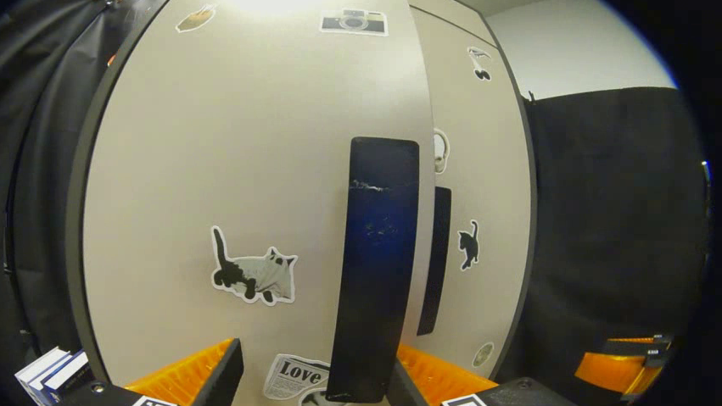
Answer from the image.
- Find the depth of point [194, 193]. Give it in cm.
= 13.6
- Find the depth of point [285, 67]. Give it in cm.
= 15.1
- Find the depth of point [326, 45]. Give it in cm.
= 15.6
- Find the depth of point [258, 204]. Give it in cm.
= 14.1
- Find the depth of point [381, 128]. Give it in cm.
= 15.3
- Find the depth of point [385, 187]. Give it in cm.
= 11.8
